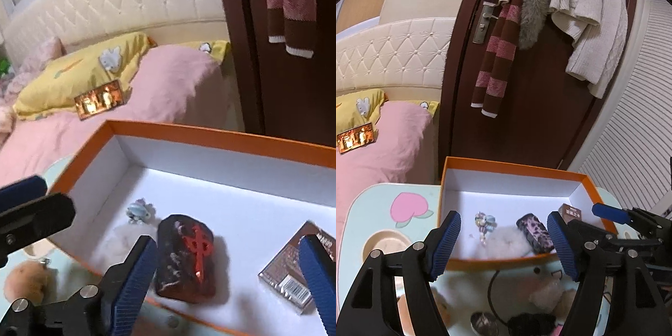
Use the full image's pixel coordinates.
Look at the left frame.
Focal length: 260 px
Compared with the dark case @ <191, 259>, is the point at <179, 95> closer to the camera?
no
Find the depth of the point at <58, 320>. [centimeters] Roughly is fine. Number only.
7
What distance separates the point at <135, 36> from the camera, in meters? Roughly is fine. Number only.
0.78
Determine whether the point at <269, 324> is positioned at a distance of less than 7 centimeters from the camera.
no
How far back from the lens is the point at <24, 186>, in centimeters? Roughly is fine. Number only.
17
